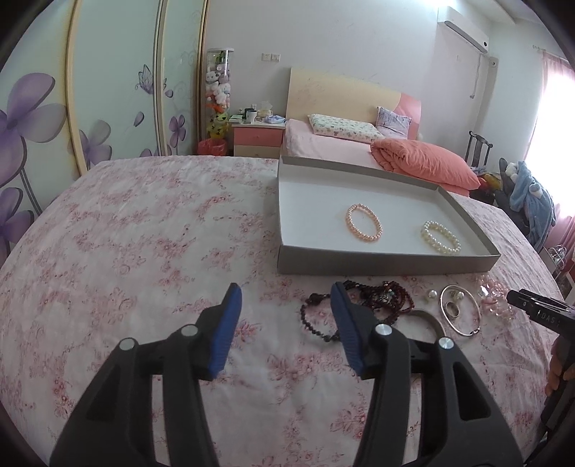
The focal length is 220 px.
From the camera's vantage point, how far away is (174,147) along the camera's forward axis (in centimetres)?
146.5

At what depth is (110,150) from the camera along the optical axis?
749mm

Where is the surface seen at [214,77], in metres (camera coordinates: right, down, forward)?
(-0.637, -1.376, 1.493)

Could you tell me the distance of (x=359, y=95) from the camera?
1.778 metres

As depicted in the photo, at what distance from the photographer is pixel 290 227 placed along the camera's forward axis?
0.247m

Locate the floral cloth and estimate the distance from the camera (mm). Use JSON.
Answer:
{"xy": [144, 234], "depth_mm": 210}

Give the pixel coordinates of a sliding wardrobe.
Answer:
(90, 108)

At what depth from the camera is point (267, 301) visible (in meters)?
0.173

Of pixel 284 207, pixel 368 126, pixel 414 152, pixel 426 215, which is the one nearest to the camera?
pixel 284 207

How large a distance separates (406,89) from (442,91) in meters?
0.556

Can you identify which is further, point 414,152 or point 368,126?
point 368,126

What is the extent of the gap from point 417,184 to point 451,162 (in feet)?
3.644

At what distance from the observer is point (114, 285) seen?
0.154m

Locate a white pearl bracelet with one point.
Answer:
(440, 238)

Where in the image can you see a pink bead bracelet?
(363, 223)

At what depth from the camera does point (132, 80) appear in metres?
0.741

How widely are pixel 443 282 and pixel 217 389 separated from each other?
24.9 centimetres

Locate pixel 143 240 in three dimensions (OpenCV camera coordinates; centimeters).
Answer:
(-15.6, 0.7, 20.3)

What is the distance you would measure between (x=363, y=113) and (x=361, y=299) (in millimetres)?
2244

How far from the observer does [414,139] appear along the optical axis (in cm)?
199.3

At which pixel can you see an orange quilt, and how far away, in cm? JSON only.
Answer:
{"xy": [424, 163], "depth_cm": 103.9}

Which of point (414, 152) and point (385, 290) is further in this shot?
point (414, 152)

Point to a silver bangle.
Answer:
(462, 311)
